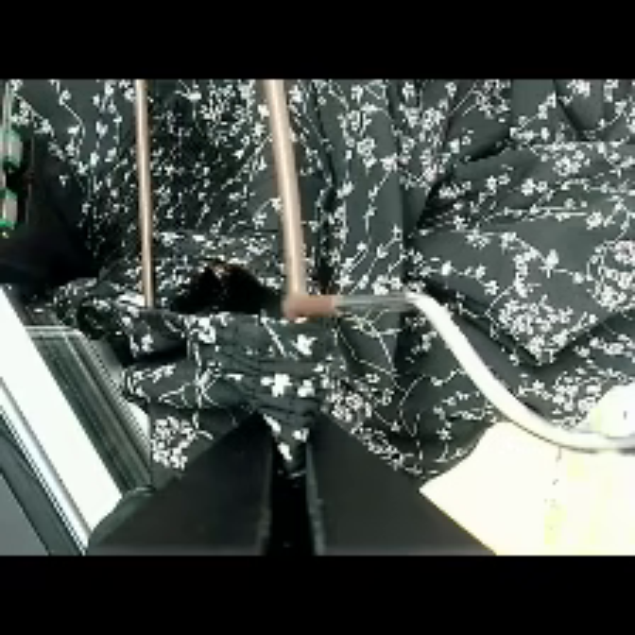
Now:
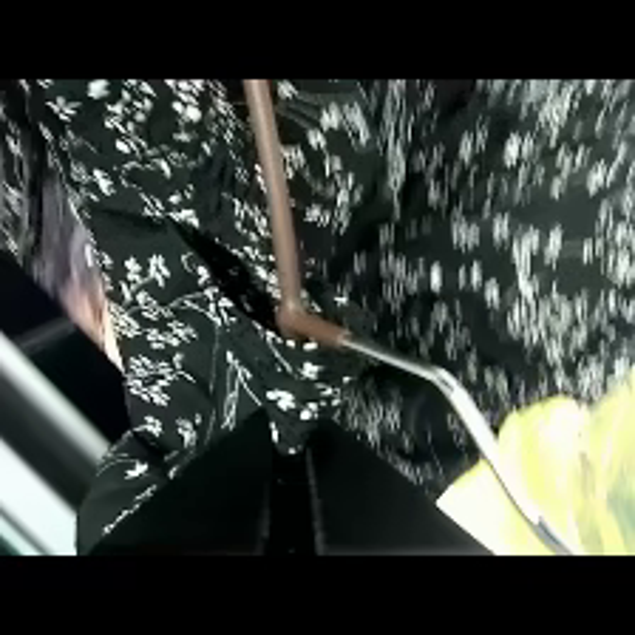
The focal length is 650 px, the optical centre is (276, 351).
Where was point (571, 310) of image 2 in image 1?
[556, 315]
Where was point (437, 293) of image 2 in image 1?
[446, 284]
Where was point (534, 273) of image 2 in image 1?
[530, 278]
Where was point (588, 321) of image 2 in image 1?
[569, 328]
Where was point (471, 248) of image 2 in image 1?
[482, 247]
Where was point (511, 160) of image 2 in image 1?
[528, 190]
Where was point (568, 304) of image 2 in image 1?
[554, 310]
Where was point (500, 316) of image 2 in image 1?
[495, 307]
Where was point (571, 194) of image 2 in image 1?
[572, 224]
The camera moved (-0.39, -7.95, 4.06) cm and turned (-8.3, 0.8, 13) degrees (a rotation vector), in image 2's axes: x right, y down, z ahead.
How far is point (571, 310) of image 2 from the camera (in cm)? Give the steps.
In image 1: (556, 315)
Lens distortion: small
With the camera's turn undone = (556, 315) rotated by (8.3, -0.8, -13) degrees = (526, 157)
Parallax in y = 157 − 310 = -153 px
Pixels from centre = 157 − 351 = -194 px
Depth = (focal length × move down − pixels from centre × move ahead) / parallax = (650 × (-7.95) − (-194) × 4.06) / (-153) = (-5167.5 − (-787.64)) / (-153) = -4379.86 / (-153) = 28.6 cm
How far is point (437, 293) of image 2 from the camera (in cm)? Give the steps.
In image 1: (446, 284)
Lens distortion: small
With the camera's turn undone = (446, 284) rotated by (8.3, -0.8, -13) degrees = (411, 151)
Parallax in y = 151 − 293 = -142 px
Pixels from centre = 151 − 351 = -200 px
Depth = (focal length × move down − pixels from centre × move ahead) / parallax = (650 × (-7.95) − (-200) × 4.06) / (-142) = (-5167.5 − (-812)) / (-142) = -4355.5 / (-142) = 30.7 cm
